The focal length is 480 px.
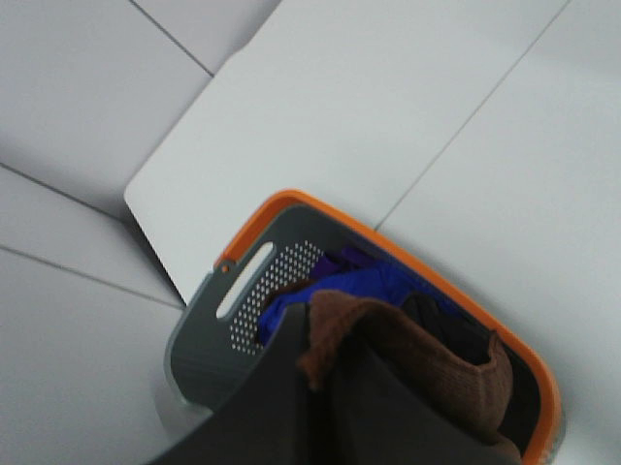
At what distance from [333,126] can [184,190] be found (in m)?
0.36

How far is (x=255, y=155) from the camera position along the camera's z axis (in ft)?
3.01

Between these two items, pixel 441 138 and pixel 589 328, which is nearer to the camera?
pixel 589 328

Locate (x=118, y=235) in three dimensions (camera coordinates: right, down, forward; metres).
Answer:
(-0.396, 0.051, 1.005)

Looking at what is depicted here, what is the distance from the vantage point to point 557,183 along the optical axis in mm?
588

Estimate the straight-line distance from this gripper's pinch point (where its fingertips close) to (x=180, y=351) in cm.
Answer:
47.5

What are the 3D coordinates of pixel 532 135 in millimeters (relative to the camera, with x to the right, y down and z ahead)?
(292, -100, 630)

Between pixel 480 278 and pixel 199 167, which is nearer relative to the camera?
pixel 480 278

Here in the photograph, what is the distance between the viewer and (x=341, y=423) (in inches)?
2.80

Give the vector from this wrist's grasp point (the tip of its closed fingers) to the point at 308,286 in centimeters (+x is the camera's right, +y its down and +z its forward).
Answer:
(-0.1, 6.7, 50.8)

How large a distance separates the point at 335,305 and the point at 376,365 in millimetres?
29

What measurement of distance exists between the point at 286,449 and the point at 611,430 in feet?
1.75

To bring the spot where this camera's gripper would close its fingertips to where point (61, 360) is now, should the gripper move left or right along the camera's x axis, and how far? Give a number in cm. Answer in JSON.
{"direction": "left", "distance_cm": 27.3}

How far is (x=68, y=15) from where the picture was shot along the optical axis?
0.87 m

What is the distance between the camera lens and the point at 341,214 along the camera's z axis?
19.67 inches

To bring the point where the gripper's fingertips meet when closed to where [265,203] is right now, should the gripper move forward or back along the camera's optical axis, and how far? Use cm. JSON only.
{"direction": "forward", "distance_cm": 45.2}

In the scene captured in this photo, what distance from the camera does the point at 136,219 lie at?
105.4 centimetres

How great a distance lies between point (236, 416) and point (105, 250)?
89.6 cm

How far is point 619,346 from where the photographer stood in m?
0.49

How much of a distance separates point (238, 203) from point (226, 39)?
0.42m

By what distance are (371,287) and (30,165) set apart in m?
0.78

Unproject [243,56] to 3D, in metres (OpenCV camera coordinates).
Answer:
(-0.147, -0.347, 1.076)

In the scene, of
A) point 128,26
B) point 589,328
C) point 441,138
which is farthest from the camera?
point 128,26

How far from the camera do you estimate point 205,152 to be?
3.314ft

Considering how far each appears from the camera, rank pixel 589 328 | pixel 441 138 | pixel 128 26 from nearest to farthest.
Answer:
pixel 589 328, pixel 441 138, pixel 128 26

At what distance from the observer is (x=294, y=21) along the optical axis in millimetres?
1018

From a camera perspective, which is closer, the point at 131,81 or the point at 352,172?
the point at 352,172
